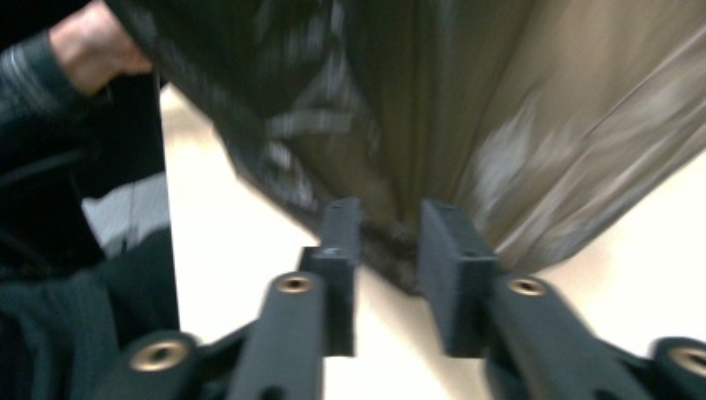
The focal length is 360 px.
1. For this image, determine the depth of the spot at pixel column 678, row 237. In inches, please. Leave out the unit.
7.2
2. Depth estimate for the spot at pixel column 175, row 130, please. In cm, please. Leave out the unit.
42.5
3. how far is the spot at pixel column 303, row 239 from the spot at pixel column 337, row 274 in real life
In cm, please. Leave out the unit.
17.8
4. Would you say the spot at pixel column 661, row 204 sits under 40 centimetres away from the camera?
Yep.
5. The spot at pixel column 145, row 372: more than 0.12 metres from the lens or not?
Nope.
